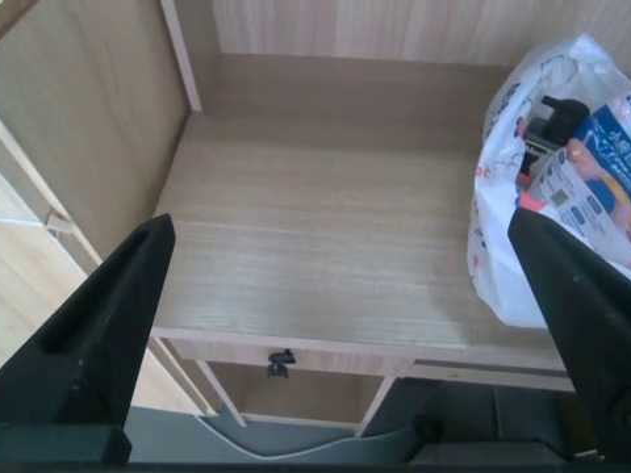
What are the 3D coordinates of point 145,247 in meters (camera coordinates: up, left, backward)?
(-0.003, 0.044, -0.111)

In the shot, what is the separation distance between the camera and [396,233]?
51.1 centimetres

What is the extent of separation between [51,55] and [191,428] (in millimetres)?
930

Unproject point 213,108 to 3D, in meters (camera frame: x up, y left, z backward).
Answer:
(0.183, 0.147, -0.626)

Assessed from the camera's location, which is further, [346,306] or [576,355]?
[346,306]

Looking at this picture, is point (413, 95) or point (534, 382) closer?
point (534, 382)

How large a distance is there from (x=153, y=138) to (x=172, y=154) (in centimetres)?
5.9

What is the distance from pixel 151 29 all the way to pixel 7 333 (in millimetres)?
508

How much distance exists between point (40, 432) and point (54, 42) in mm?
378

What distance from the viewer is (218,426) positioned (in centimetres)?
104.2

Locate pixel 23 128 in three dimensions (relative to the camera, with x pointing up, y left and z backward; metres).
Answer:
(0.082, 0.222, -0.323)

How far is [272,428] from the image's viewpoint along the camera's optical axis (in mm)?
1043

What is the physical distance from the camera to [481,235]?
45.9cm

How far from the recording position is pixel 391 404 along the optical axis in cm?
107.7

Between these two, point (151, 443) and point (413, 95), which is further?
point (151, 443)

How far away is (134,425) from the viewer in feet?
3.433

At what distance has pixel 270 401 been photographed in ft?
3.168

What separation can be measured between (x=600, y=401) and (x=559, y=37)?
71.8cm

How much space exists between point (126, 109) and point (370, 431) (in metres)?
0.901

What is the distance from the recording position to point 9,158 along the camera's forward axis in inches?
12.80

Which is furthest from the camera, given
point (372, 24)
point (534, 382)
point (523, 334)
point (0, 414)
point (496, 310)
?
point (372, 24)

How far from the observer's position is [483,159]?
433 millimetres

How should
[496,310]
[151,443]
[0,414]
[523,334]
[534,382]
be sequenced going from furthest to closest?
[151,443]
[534,382]
[523,334]
[496,310]
[0,414]
